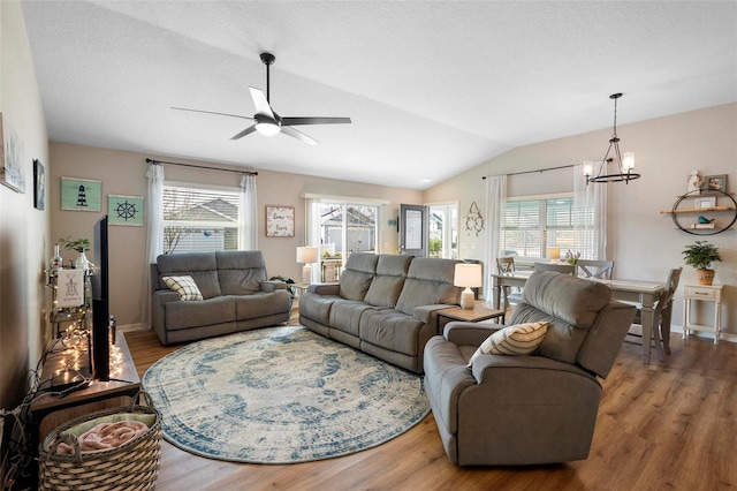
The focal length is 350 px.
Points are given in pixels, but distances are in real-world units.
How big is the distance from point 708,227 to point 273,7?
5457 millimetres

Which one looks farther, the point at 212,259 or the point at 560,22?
the point at 212,259

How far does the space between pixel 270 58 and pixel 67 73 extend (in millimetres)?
1818

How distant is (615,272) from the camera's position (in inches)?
208

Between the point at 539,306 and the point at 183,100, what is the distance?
13.1ft

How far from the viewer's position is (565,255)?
5.74m

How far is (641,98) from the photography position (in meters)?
4.26

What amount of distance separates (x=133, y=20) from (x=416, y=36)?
2225mm

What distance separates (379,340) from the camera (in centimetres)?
342

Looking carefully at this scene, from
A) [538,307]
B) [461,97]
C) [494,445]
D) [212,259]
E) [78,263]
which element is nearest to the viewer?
[494,445]

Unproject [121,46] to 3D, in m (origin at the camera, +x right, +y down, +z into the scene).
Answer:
(-2.06, -1.66, 2.95)

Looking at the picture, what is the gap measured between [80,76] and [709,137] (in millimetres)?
7054

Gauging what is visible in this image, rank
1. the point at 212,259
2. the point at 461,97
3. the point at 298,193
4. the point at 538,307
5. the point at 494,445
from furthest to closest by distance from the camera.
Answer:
1. the point at 298,193
2. the point at 212,259
3. the point at 461,97
4. the point at 538,307
5. the point at 494,445

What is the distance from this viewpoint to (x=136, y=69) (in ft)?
10.7

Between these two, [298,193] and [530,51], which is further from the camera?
[298,193]

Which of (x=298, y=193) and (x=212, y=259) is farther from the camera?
(x=298, y=193)

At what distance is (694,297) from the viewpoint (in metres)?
4.29

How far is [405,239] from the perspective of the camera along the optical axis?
25.5 feet

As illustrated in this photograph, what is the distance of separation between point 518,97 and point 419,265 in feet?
7.68

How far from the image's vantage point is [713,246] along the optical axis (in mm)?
4445

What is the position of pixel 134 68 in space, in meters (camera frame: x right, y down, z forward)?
(-2.14, -1.62, 3.24)

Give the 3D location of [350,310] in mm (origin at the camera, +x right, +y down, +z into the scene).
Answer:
(-194, 708, 3848)

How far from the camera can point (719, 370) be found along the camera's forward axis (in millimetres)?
3361
